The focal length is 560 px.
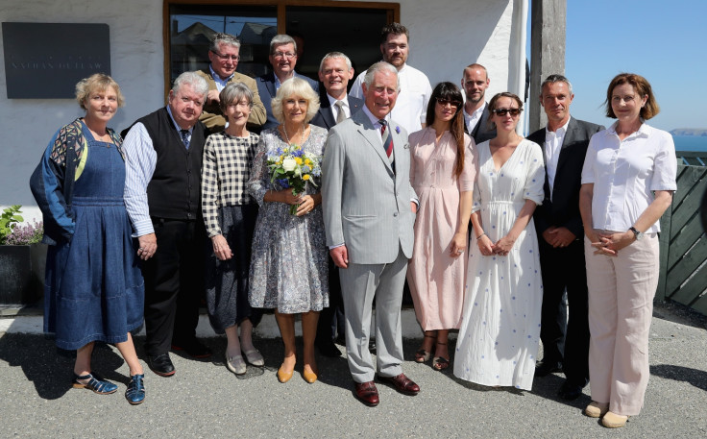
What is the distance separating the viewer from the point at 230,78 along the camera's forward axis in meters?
4.79

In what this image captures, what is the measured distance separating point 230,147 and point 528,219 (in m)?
2.19

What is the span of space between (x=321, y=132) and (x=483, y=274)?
1.57m

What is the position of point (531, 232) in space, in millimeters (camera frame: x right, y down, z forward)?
(1273, 96, 4012)

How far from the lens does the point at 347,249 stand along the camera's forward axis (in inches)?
149

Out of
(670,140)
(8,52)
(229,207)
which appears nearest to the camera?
(670,140)

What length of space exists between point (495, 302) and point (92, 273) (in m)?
2.78

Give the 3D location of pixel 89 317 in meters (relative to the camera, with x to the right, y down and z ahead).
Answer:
(-1.74, 0.65, 3.71)

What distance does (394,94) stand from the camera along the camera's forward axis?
3.80 m

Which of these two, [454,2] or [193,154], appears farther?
[454,2]

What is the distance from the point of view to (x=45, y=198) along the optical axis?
3514 mm

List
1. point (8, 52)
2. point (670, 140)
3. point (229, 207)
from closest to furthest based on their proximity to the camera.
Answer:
point (670, 140) < point (229, 207) < point (8, 52)

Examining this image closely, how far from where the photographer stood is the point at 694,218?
6.51 m

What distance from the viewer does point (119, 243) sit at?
3.78 m

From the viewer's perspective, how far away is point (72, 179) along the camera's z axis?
362cm

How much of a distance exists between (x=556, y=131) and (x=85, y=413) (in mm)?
3785

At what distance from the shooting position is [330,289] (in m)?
4.50

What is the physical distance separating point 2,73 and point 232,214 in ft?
11.8

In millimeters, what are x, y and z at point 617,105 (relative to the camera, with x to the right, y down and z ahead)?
(1659, -719, 3533)

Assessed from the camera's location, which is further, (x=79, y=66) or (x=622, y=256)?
(x=79, y=66)

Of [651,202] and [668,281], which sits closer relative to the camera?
[651,202]

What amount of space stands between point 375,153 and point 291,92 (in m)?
0.71

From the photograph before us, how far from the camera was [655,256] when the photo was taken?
352 centimetres
